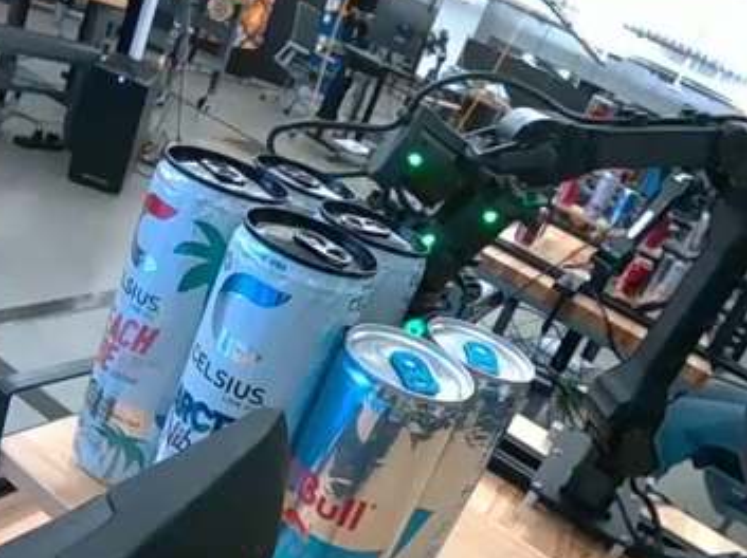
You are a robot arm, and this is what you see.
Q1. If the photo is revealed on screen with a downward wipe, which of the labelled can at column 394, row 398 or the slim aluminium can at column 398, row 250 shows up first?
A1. the slim aluminium can

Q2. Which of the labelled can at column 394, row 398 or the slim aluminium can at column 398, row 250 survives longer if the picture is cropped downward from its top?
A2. the labelled can

